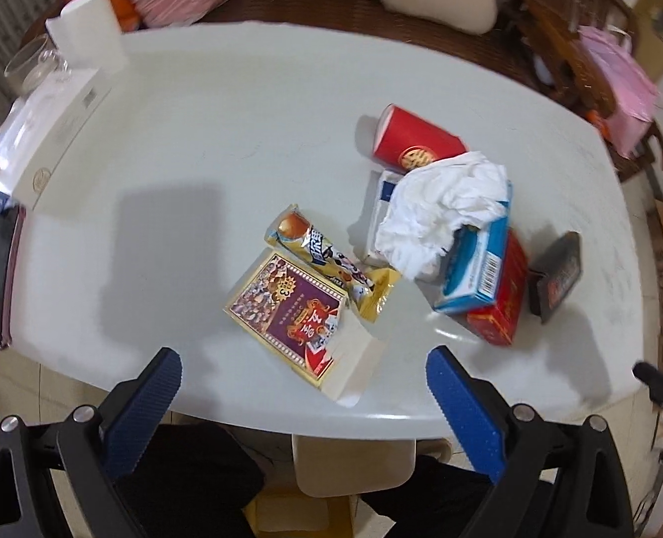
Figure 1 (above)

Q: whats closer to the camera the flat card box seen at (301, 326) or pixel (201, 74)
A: flat card box seen at (301, 326)
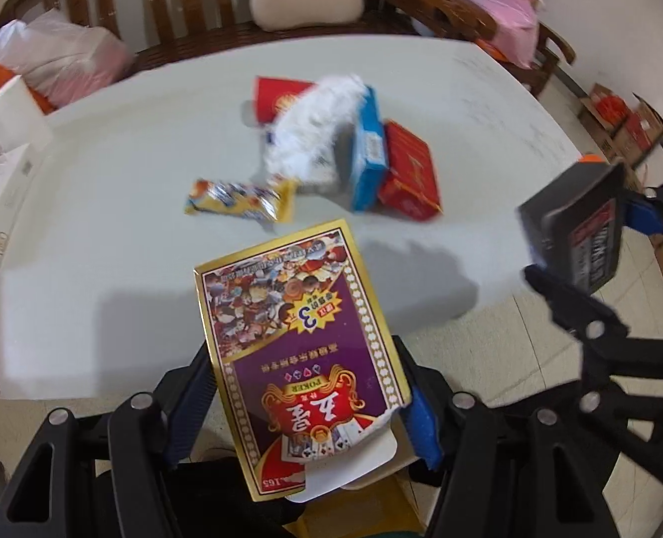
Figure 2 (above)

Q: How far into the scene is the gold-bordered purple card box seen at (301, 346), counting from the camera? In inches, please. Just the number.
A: 3.6
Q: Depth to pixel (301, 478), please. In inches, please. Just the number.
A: 3.1
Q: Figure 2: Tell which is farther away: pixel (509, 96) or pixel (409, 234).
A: pixel (509, 96)
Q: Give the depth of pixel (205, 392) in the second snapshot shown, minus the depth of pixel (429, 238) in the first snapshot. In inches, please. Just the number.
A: -4.7
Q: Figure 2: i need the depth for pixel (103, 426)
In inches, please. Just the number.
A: 2.4
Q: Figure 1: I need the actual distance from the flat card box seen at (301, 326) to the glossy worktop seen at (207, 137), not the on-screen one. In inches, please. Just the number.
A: 8.1
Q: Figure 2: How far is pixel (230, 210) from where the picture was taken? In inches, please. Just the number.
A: 9.4
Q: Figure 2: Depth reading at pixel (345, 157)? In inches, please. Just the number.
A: 11.2
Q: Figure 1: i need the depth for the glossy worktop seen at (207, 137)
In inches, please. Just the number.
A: 10.3
